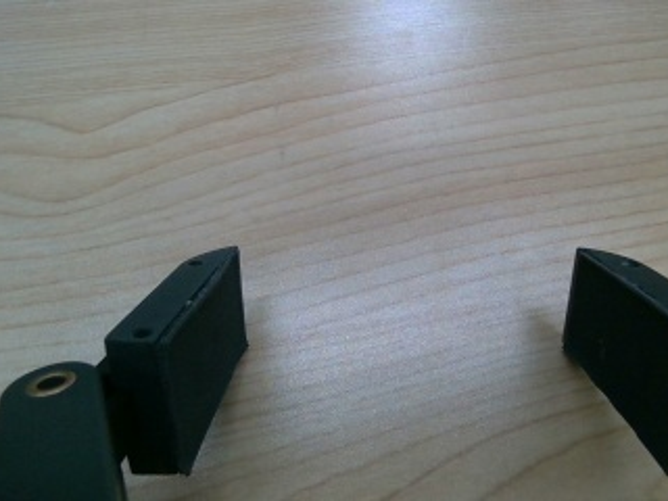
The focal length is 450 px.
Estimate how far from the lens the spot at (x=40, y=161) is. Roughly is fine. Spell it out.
Five inches
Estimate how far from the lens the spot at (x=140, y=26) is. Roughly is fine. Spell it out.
Six inches
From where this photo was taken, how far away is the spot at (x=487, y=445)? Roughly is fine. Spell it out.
Four inches
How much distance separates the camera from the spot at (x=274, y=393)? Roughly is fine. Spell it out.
Four inches
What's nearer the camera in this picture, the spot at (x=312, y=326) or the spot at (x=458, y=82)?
The spot at (x=312, y=326)
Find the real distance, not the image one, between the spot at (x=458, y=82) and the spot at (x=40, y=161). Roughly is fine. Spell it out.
Five inches
